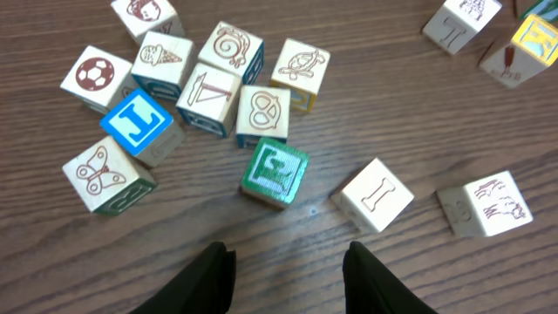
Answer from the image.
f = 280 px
Were the photo printed and hung upside down on a wall, which of the white cube at pixel (99, 82) or the white butterfly block at pixel (111, 181) would be seen nearer the floor? Format: JSON
Answer: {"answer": "the white cube"}
With pixel rows counted downward from the top edge, which has the smaller row number, the white butterfly block at pixel (111, 181) or the white cube at pixel (99, 82)? Format: JSON
Answer: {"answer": "the white cube"}
Which way does the white butterfly block at pixel (111, 181) travel if it's shoved inward, toward the photo's middle, right or left? Format: JSON
Answer: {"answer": "right"}
Hit the white cube at pixel (99, 82) from its left side, as seen in the image: would it move toward the picture's middle? Format: JSON
Answer: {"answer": "yes"}
